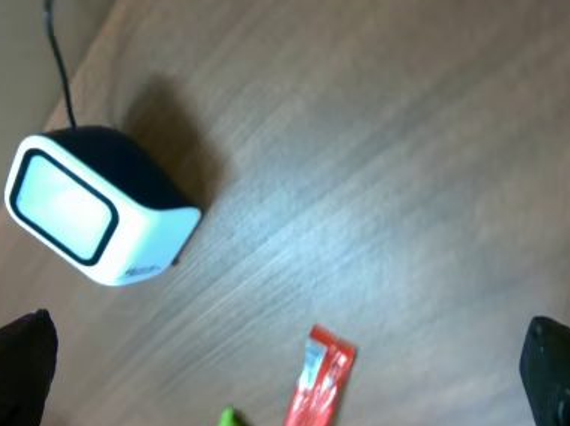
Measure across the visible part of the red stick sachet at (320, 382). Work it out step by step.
Physical size ≈ 3.4 cm
Edges: (299, 377), (344, 389)
Size in the image = √((344 − 299)² + (389 − 377)²) = 47 px
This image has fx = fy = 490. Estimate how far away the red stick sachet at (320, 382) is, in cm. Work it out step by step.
Depth = focal length × physical size ÷ size in the image = 490 × 3.4 ÷ 47 = 35.4 cm
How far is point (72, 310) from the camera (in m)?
0.508
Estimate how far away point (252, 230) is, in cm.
36.0
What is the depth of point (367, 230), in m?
0.309
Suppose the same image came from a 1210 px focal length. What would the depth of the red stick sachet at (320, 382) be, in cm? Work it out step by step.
Depth = focal length × physical size ÷ size in the image = 1210 × 3.4 ÷ 47 = 87.5 cm
